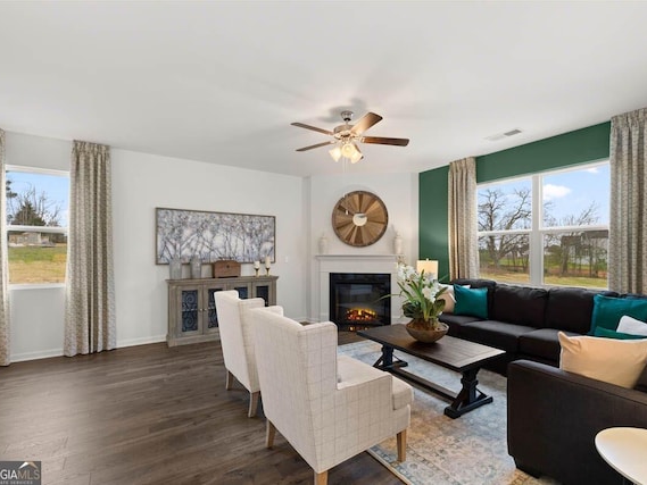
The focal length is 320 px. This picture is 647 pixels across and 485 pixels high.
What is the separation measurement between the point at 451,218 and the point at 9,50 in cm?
507

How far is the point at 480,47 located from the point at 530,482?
106 inches

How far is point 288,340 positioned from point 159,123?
3.06 m

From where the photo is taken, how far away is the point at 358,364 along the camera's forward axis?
7.13 feet

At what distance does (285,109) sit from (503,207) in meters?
3.46

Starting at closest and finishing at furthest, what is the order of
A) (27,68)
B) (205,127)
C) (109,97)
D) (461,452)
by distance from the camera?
(461,452) < (27,68) < (109,97) < (205,127)

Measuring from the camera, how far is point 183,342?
14.8 ft

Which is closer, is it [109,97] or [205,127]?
[109,97]

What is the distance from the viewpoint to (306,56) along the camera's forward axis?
7.37 ft

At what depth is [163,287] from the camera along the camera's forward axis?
4.78 metres

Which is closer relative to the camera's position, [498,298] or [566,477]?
[566,477]

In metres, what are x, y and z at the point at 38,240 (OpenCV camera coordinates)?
(-3.58, -0.03, 4.13)

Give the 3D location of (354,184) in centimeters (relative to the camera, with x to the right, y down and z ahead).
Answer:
(56, -104, 569)

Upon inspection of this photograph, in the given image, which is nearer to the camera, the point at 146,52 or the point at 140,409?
the point at 146,52

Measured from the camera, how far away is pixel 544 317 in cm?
353

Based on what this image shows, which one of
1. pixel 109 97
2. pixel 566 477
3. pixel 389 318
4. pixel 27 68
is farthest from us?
pixel 389 318

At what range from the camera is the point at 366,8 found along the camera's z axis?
1.79 meters

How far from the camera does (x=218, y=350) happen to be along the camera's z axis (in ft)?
14.1

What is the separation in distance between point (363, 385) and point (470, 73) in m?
2.38

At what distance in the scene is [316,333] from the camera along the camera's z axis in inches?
62.3

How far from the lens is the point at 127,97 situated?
292cm

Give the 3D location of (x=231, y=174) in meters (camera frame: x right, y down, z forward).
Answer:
(-1.50, -1.12, 5.29)

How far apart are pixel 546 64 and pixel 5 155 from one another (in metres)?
5.61
